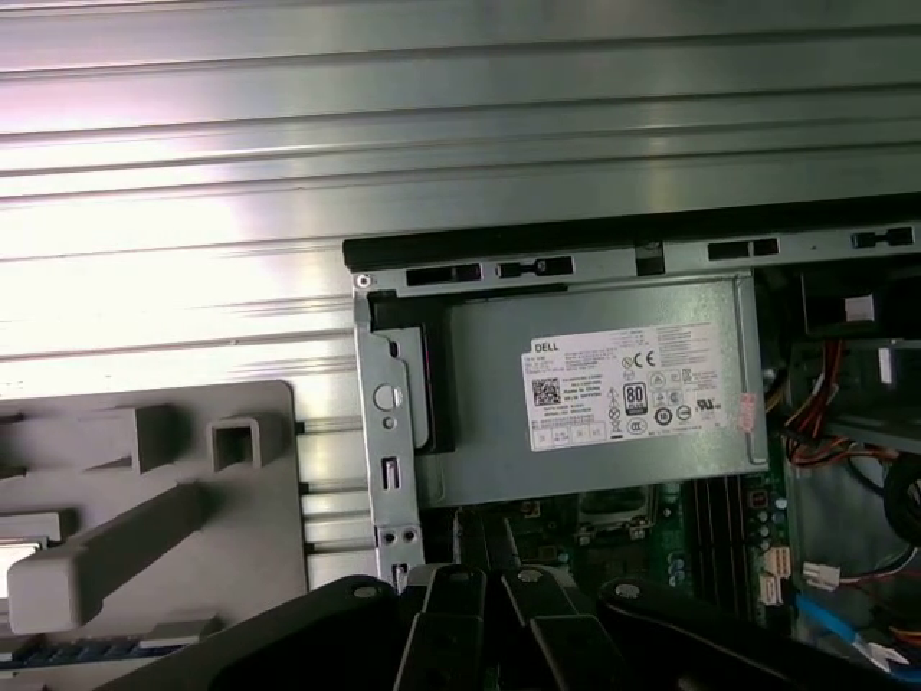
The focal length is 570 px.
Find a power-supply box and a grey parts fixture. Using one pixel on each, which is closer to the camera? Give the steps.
Power-supply box: at (605, 380), depth ≈ 21.9 cm
Grey parts fixture: at (160, 477), depth ≈ 36.1 cm
Depths: 21.9 < 36.1
Answer: power-supply box
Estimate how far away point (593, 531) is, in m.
0.358
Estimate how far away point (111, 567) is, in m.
0.252
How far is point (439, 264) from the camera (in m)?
0.206
